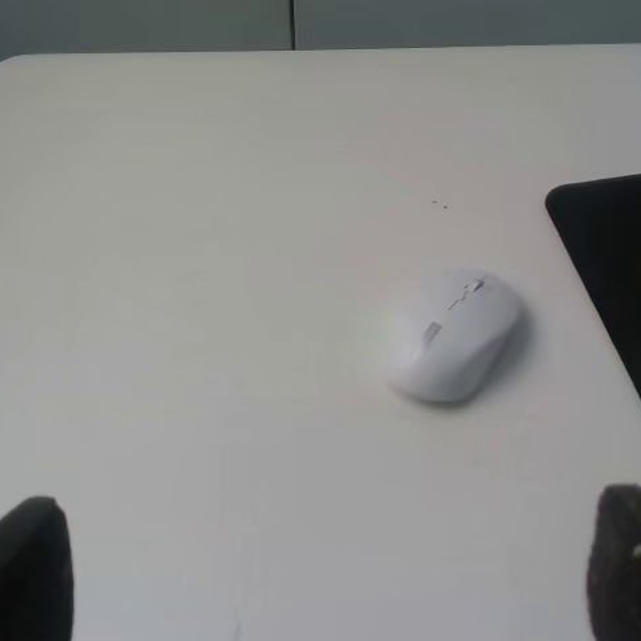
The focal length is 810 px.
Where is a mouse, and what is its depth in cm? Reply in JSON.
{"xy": [457, 323], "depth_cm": 46.9}
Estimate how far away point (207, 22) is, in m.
0.74
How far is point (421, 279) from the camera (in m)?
0.50
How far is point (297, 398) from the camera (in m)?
0.46
